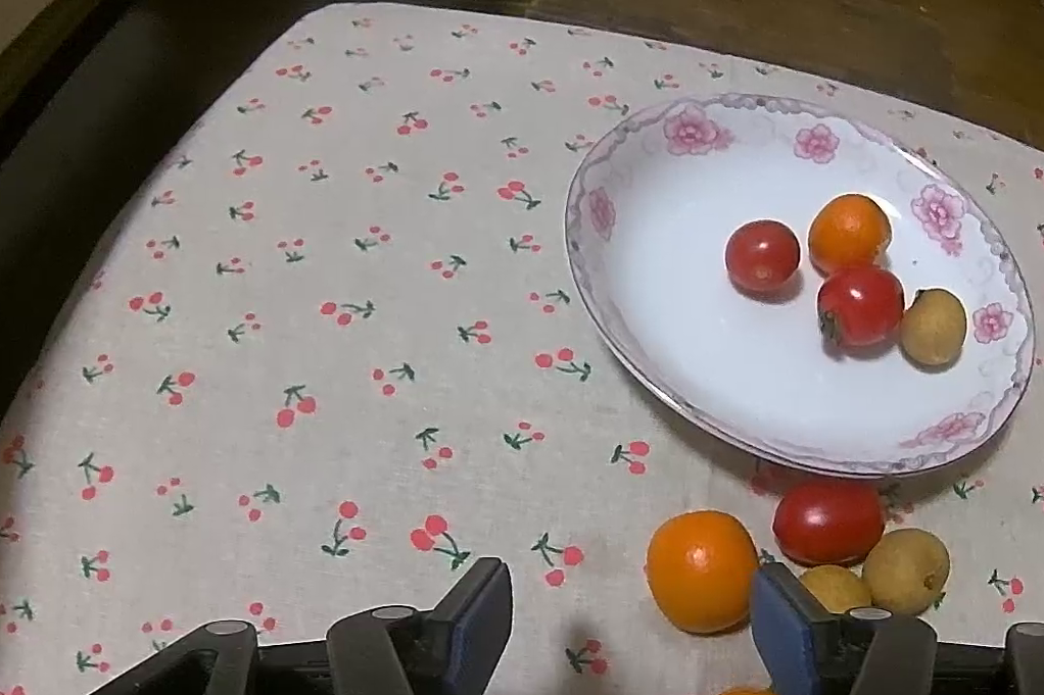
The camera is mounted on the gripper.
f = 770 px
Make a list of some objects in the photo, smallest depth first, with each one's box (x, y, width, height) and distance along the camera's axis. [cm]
1. orange fruit: [645, 510, 113, 124]; 20.9 cm
2. red tomato: [773, 480, 112, 85]; 23.0 cm
3. red tomato: [817, 265, 88, 83]; 26.8 cm
4. red tomato: [724, 219, 77, 75]; 27.6 cm
5. orange fruit: [808, 194, 84, 81]; 28.2 cm
6. white floral bowl: [566, 94, 468, 384]; 30.0 cm

